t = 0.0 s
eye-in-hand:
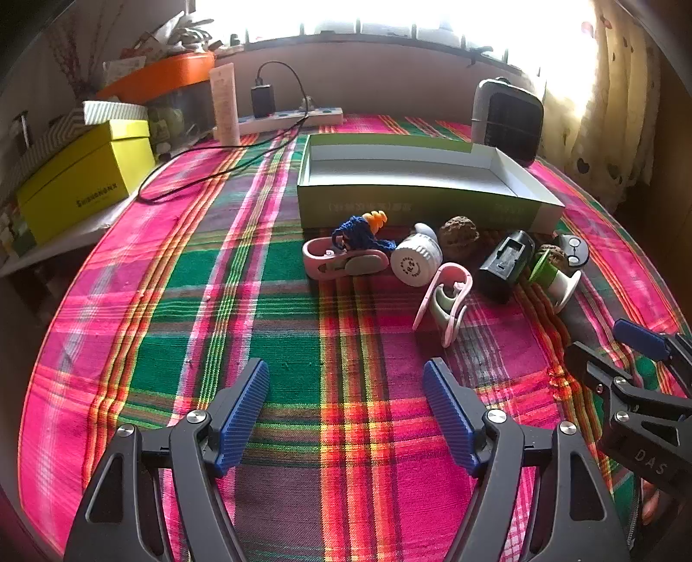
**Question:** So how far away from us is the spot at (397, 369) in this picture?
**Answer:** 12.3 cm

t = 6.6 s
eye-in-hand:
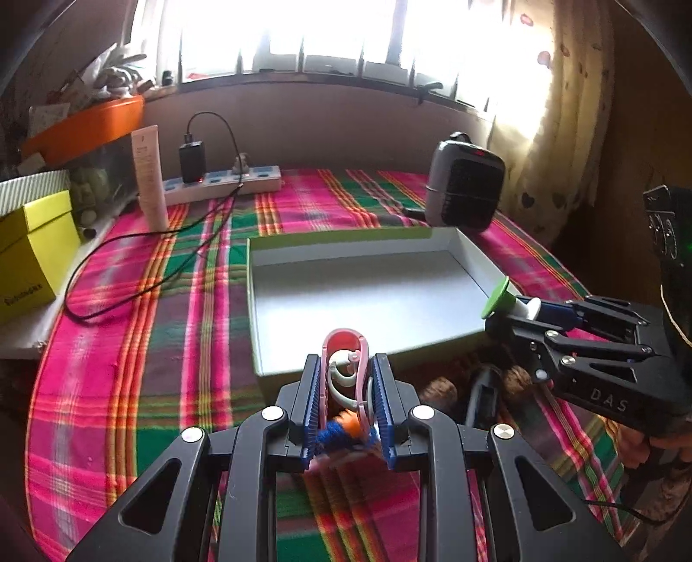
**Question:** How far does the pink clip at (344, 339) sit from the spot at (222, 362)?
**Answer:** 10.9 cm

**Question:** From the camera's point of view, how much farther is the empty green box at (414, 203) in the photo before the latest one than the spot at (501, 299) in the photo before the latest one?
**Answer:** 3.4 cm

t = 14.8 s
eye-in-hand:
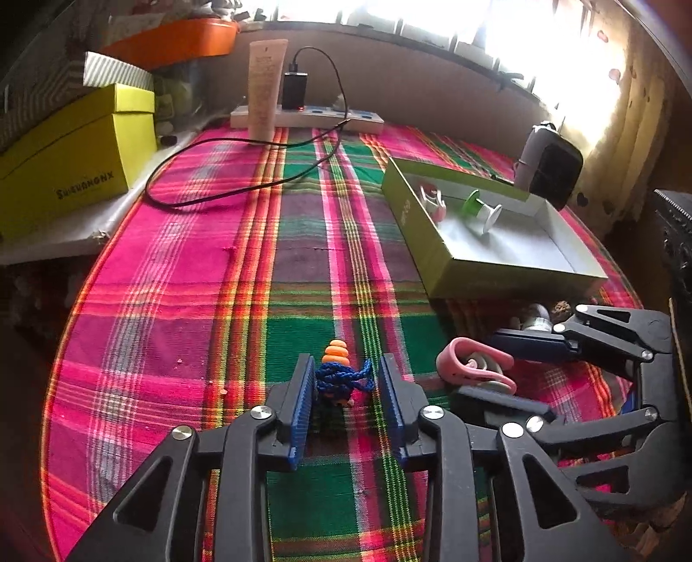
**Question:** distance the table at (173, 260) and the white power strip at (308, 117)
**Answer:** 33.2 cm

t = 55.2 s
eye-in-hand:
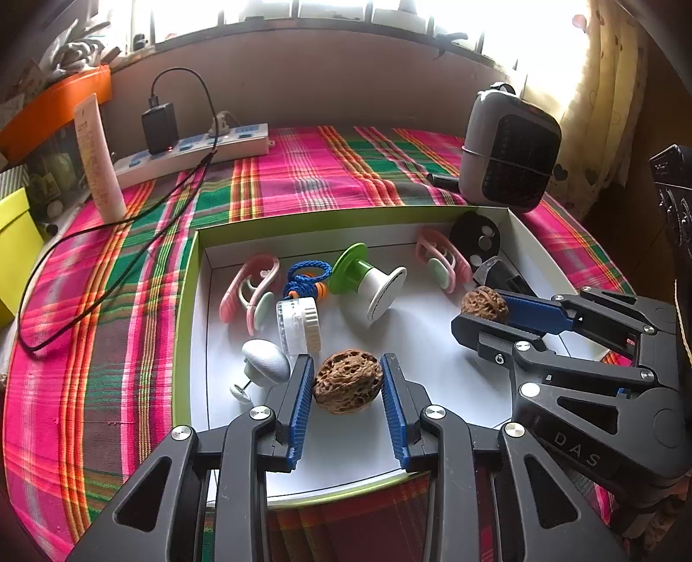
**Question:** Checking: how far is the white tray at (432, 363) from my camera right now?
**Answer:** 13.8 cm

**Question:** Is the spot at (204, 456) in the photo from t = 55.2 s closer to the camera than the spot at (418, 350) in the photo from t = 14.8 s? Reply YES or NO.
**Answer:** YES

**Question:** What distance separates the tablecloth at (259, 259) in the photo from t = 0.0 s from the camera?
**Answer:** 17.5 cm

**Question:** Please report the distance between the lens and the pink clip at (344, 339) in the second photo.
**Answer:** 12.1 cm

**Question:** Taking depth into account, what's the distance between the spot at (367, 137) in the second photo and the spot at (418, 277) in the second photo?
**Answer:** 46.5 cm

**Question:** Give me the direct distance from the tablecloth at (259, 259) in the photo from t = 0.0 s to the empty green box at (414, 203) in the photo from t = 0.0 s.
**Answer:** 11.7 cm

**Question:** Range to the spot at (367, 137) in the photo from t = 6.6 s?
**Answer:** 56.7 cm

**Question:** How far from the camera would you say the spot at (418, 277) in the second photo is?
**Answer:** 27.4 cm

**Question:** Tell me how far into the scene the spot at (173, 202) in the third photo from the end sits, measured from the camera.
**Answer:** 35.6 cm

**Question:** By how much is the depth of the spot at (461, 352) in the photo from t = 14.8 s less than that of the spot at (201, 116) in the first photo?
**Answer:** 34.0 cm

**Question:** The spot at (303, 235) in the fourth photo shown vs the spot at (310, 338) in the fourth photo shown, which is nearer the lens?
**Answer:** the spot at (310, 338) in the fourth photo shown

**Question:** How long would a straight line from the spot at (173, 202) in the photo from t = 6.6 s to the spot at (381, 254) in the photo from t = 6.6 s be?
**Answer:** 34.8 cm

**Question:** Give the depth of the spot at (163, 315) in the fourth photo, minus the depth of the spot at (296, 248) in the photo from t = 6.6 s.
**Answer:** -11.6 cm

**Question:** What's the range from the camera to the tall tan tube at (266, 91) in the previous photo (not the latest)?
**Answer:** 24.5 cm

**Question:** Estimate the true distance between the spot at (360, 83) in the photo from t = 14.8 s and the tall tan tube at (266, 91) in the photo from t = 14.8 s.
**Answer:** 34.1 cm

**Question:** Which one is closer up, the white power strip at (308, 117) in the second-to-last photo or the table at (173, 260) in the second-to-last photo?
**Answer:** the table

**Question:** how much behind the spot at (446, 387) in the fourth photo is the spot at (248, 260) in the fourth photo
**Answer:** 2.0 cm

